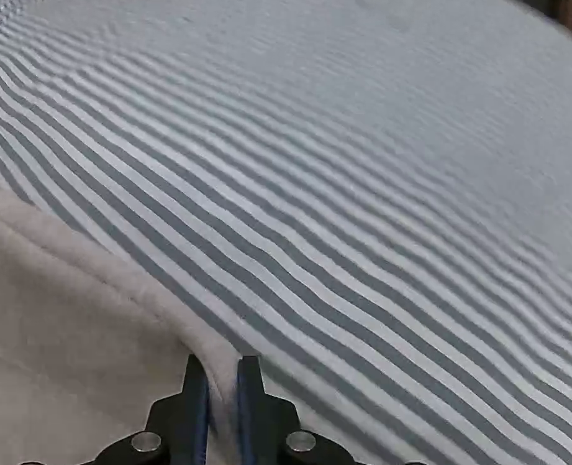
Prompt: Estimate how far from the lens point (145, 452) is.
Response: 2.6in.

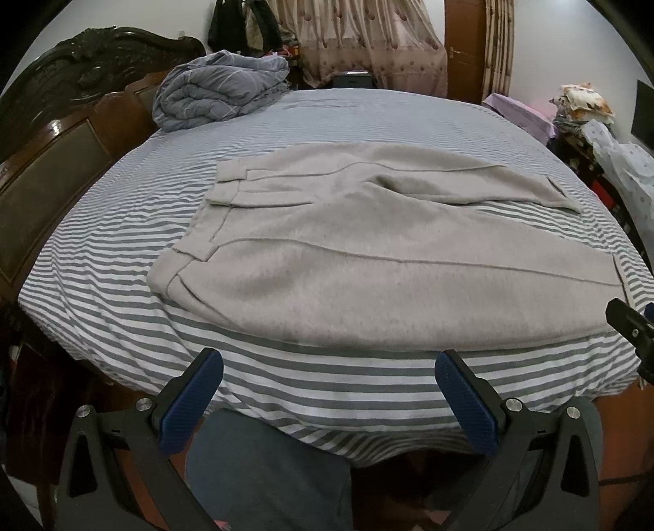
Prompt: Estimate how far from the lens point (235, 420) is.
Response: 7.9in.

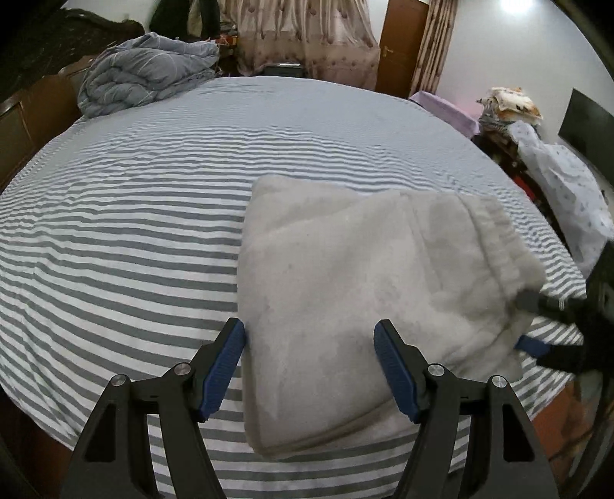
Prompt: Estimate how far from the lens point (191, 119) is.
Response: 17.5in.

